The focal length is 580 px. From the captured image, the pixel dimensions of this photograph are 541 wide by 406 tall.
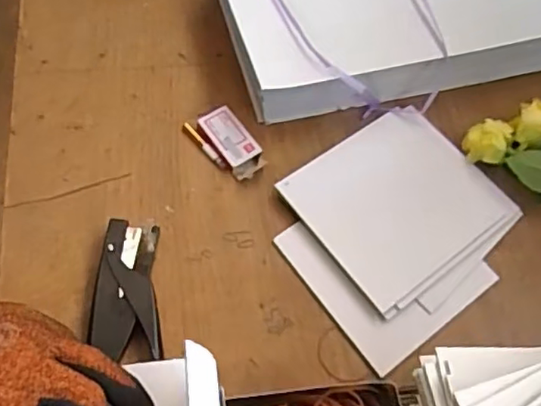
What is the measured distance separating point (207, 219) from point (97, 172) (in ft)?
0.413

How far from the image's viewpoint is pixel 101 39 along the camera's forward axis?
678 millimetres

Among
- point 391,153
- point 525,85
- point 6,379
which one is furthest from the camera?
point 525,85

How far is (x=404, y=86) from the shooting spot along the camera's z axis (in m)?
0.657

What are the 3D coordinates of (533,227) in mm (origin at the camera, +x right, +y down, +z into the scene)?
(265, 22, 619)

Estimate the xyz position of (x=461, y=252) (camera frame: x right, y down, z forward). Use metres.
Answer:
(0.184, 0.046, 0.592)

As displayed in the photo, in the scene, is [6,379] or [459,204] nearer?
[6,379]

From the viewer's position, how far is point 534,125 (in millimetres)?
636

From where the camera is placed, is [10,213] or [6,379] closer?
[6,379]

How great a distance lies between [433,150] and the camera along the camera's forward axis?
0.629 m

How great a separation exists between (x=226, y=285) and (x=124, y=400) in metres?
0.218

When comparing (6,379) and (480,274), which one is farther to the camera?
(480,274)

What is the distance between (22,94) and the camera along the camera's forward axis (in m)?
0.622

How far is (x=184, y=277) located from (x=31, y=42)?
33.4 centimetres

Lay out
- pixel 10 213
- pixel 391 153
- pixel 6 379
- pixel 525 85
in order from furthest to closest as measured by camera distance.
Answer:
pixel 525 85
pixel 391 153
pixel 10 213
pixel 6 379

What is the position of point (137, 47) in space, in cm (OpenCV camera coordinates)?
(-16.0, -18.8, 67.9)

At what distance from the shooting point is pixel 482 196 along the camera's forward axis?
621 mm

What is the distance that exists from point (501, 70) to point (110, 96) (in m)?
0.443

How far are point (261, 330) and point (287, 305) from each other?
34 mm

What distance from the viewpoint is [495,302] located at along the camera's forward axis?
58.5 cm

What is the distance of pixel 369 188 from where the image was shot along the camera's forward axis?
0.608 meters

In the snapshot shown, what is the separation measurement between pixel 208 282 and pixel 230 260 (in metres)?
0.031

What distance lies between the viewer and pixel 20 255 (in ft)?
1.834
